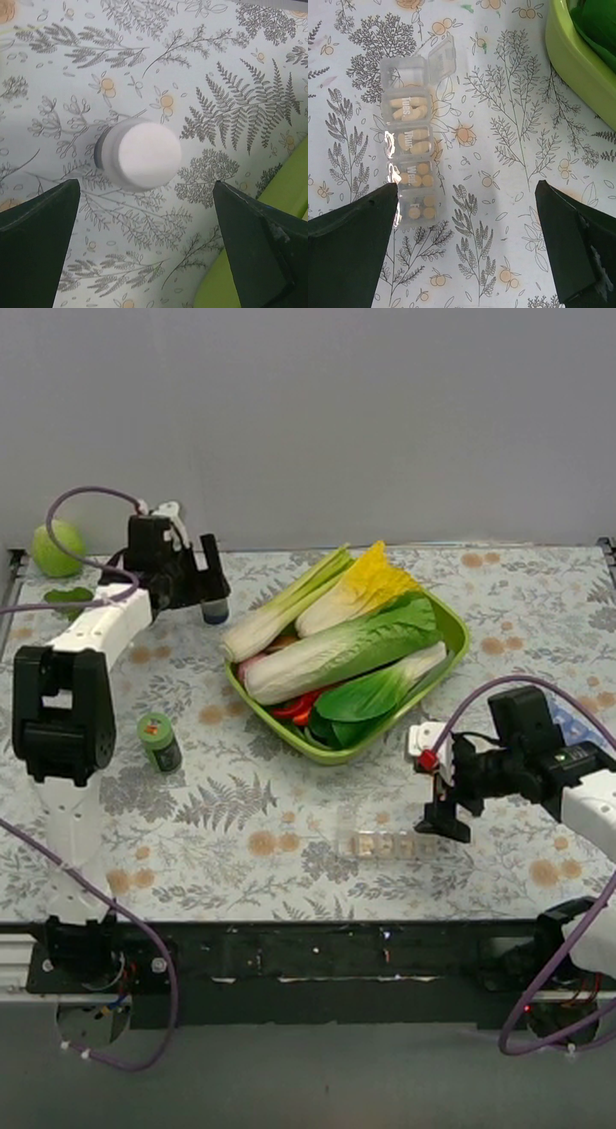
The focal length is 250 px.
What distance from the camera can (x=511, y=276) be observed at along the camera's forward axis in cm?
23.1

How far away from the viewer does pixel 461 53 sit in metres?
0.238

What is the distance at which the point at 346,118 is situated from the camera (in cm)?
22.9

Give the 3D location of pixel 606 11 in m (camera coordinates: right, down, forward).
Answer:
(0.084, -0.083, 0.144)

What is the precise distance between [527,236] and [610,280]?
0.169 metres

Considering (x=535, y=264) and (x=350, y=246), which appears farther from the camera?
(x=535, y=264)

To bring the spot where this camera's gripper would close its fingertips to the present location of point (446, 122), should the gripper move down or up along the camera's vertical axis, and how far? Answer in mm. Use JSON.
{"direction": "up", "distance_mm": 50}

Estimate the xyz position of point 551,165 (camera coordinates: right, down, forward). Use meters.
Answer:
(0.086, 0.011, 0.238)

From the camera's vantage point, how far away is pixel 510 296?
23.0cm

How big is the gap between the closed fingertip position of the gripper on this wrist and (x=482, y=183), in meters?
0.086

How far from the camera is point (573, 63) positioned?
0.184m

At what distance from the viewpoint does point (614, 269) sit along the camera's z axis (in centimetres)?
6.9

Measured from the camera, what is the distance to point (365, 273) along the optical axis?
4.11 inches

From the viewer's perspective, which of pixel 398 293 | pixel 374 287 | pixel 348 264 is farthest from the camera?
pixel 398 293

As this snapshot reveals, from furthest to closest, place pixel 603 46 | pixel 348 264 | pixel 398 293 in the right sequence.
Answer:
pixel 398 293 > pixel 603 46 > pixel 348 264

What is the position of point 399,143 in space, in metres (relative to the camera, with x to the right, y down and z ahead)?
(-0.055, -0.009, 0.225)

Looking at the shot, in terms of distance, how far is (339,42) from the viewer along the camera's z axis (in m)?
0.232

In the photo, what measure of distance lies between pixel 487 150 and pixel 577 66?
101mm

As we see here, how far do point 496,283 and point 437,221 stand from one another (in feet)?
0.262

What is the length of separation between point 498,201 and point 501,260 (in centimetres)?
5.5

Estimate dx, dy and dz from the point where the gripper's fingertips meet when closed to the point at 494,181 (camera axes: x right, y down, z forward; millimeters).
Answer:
(27, 5, 85)

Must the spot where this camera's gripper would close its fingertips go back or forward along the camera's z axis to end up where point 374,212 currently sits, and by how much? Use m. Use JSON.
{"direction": "back", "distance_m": 0.035}

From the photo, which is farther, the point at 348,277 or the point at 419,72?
the point at 419,72

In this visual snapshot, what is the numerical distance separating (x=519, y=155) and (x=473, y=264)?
10.9cm

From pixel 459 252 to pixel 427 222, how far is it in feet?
0.135

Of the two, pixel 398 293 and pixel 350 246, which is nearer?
pixel 350 246

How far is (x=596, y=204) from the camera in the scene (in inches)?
9.39
